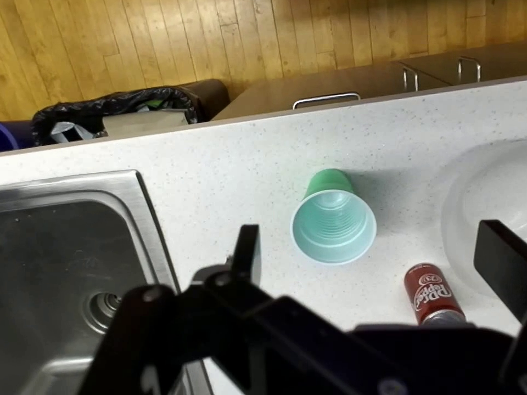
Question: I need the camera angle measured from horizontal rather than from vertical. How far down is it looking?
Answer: Around 66°

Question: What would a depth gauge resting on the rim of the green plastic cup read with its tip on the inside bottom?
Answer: Around 0.104 m

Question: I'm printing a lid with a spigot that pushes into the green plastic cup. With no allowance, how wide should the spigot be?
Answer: Around 0.084 m

